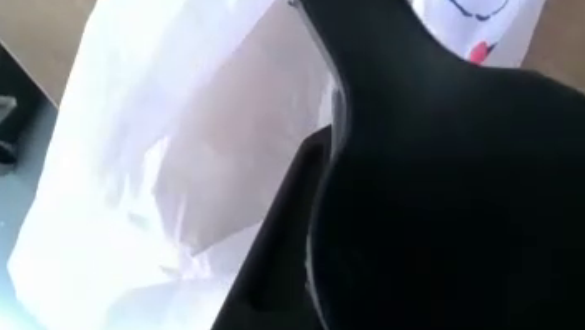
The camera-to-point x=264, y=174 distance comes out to 32.4 cm.
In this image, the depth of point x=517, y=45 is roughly 20.9 cm.
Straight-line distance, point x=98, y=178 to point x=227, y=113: 7.9 cm.
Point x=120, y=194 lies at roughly 30.3 cm from the camera.
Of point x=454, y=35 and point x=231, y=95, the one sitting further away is point x=231, y=95.
